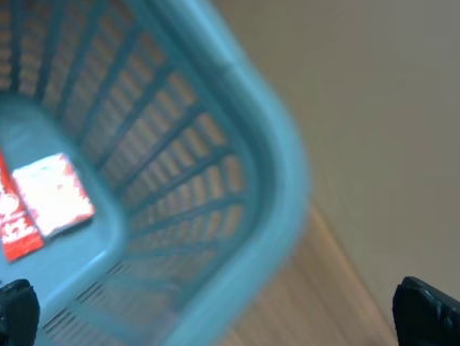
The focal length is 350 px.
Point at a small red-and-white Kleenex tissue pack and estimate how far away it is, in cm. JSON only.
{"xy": [54, 196], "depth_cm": 35.6}
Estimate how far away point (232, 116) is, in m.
0.225
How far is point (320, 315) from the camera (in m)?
0.532
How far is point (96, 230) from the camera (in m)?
0.385
